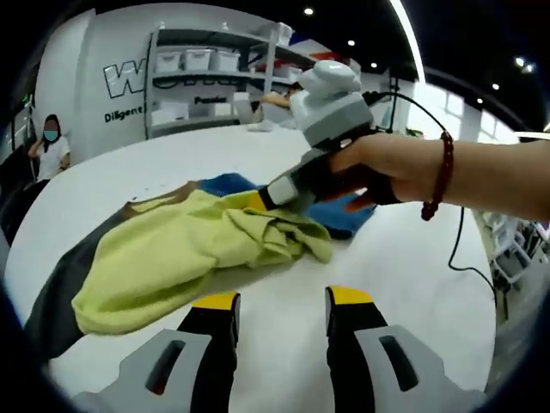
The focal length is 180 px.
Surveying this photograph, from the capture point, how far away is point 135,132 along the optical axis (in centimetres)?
162.7

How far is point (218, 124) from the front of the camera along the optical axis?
2336mm

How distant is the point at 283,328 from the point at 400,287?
139 mm

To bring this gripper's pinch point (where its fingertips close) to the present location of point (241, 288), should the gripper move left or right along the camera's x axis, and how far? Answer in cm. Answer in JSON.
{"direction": "left", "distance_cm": 3.1}

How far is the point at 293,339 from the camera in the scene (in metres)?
0.113

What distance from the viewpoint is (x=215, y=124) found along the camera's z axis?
230.6 centimetres

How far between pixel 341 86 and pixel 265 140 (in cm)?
55.5

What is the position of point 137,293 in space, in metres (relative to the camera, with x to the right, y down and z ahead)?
(-0.123, 0.077, 0.110)

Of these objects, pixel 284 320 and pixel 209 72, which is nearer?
pixel 284 320

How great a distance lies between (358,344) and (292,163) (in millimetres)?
429

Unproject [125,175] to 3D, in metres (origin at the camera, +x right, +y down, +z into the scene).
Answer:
(-0.378, -0.076, 0.330)

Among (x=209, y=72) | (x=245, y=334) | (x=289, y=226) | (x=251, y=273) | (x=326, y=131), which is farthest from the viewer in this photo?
(x=209, y=72)

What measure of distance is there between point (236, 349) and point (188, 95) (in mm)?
2720

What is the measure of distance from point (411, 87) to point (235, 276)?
6185mm

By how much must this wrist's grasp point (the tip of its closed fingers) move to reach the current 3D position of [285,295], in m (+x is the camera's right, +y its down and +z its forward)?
(0.009, 0.028, 0.023)

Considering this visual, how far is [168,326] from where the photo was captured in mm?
103

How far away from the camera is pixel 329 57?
3238mm

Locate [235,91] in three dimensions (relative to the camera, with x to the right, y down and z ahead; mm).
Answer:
(-671, -1787, 2410)

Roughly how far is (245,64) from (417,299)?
3.245m

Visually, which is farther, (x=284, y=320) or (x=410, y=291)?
(x=410, y=291)

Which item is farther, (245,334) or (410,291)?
(410,291)

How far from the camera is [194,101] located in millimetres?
2039

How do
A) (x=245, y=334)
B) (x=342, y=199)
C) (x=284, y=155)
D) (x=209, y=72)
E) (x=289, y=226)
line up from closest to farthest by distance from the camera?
(x=245, y=334)
(x=289, y=226)
(x=342, y=199)
(x=284, y=155)
(x=209, y=72)

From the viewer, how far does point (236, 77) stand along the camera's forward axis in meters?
2.111

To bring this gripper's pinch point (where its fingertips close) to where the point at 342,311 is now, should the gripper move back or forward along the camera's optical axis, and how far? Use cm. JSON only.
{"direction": "back", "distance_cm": 4.9}

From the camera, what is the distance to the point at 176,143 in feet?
1.882

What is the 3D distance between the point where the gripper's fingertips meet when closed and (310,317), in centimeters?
5.2
